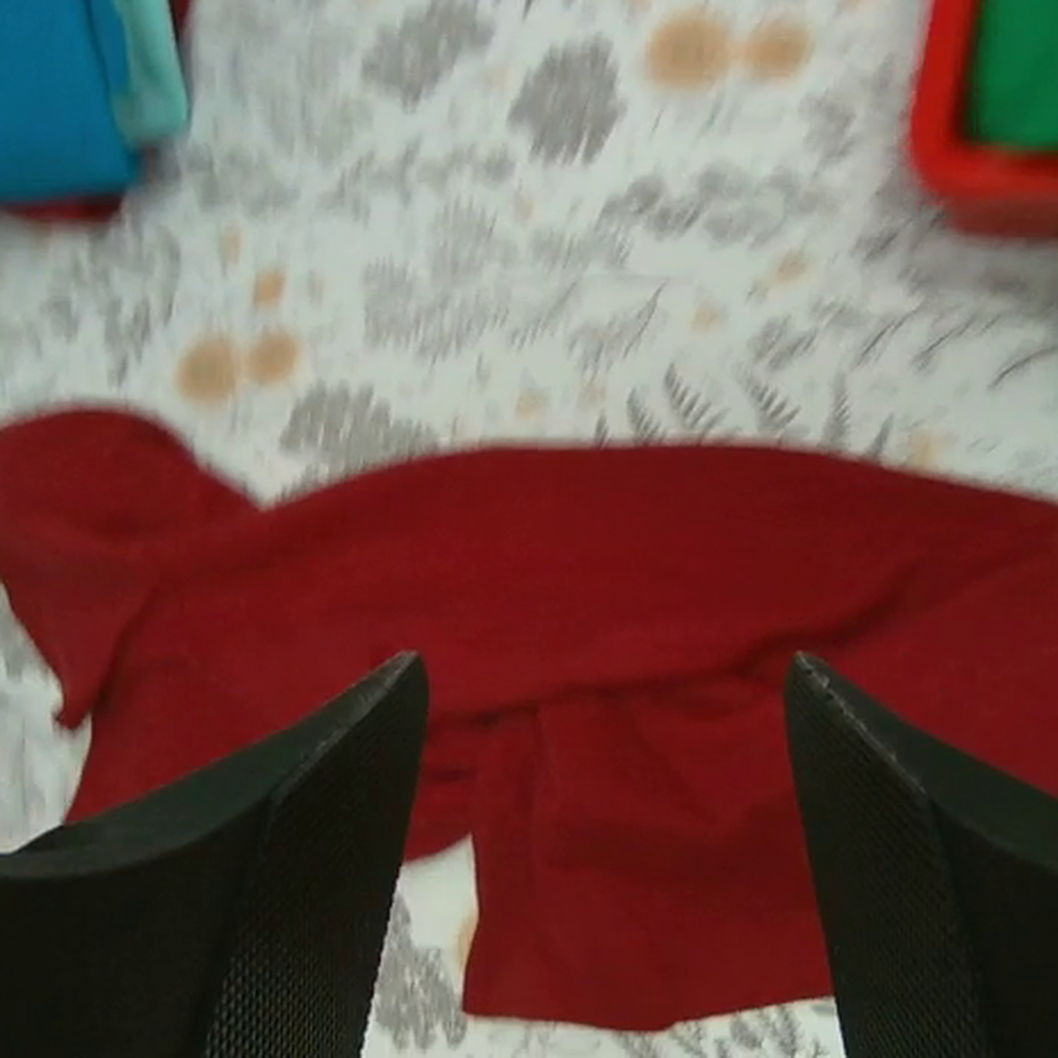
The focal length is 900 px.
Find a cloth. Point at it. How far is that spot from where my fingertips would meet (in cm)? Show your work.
Where the fingertips would meet: pixel (603, 672), depth ≈ 14.9 cm
Cloth: pixel (607, 605), depth ≈ 35.6 cm
Ahead = object depth − fingertip depth = 35.6 − 14.9 = 20.7 cm
Right of the fingertips ≈ 0.0 cm
Down from the fingertips ≈ 0.0 cm
Distance = √(ahead² + right² + down²) = √(20.7² + 0.0² + 0.0²) = 20.7 cm
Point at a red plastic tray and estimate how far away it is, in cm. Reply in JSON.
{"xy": [993, 192], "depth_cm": 28.8}
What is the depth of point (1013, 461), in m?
0.345
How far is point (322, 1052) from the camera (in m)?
0.097
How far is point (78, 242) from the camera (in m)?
0.507
